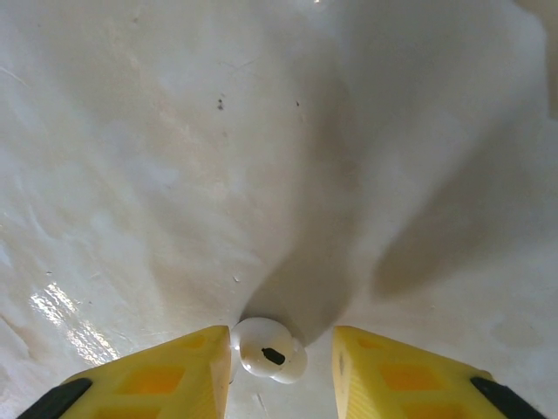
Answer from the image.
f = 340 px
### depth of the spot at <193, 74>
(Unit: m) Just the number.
0.076

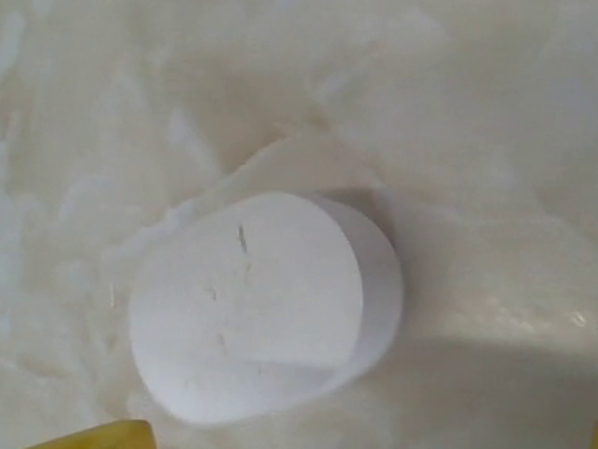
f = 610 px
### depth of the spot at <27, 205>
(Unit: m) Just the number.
0.200

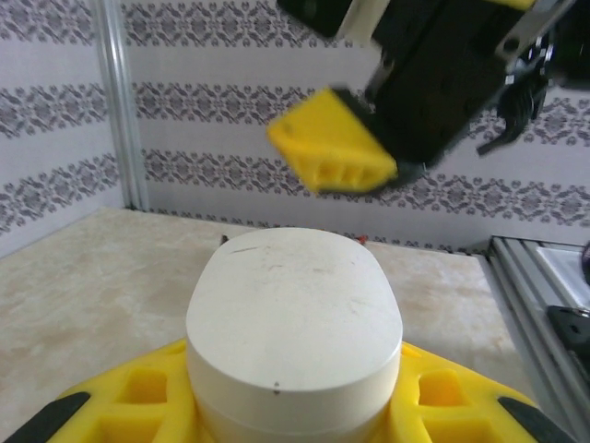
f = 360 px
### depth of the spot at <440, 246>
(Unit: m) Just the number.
0.675

